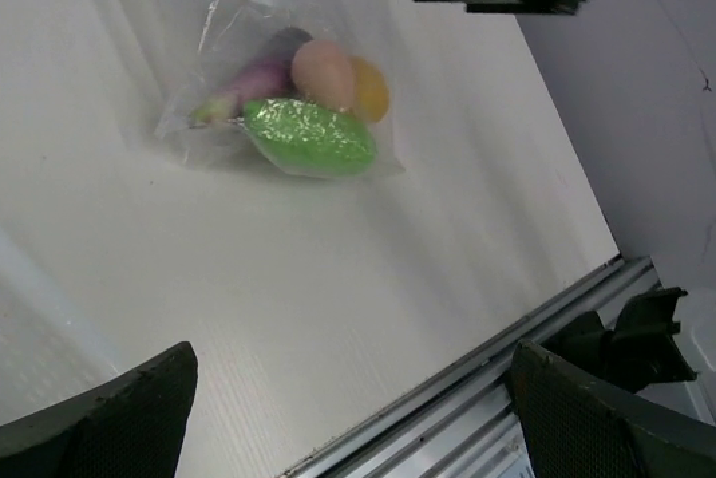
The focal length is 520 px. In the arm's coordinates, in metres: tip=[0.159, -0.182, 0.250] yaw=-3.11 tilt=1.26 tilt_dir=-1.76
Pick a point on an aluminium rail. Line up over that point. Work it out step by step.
Aluminium rail: at (435, 421)
Where the gripper would land: (153, 414)
Gap right in the picture ≈ 0.247 m
Gap up in the picture ≈ 0.004 m
Picture right, in the arm's axes = (cos(yaw), sin(yaw)) = (cos(-3.11), sin(-3.11)) = (-1.000, -0.032)
Picture up, in the arm's axes = (-sin(yaw), cos(yaw)) = (0.032, -1.000)
Move = gap right · picture right + gap up · picture up = 0.247 · (-1.000, -0.032) + 0.004 · (0.032, -1.000) = (-0.247, -0.012) m
New position = tip + move = (0.159, -0.182) + (-0.247, -0.012) = (-0.088, -0.194) m
Length of the move = √((-0.247)² + (-0.012)²) = 0.247 m
Lined up already (within 0.02 m)? 0.247 ≥ 0.02, so no
